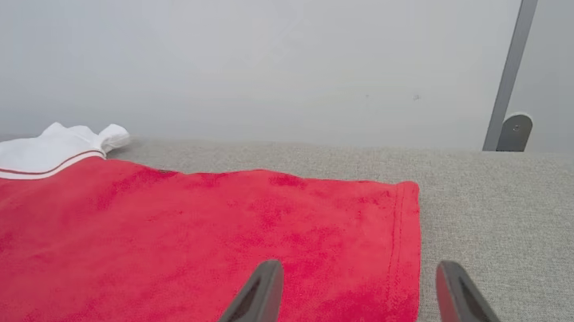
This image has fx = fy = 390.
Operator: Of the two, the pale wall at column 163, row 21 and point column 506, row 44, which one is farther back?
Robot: the pale wall at column 163, row 21
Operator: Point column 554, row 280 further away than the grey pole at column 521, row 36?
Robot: no
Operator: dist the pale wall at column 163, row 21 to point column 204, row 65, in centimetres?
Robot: 6.5 centimetres
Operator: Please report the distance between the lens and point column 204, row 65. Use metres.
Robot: 0.552 metres
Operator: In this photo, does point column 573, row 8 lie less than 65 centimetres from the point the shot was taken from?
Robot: yes
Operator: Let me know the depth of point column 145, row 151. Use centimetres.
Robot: 39.4 centimetres
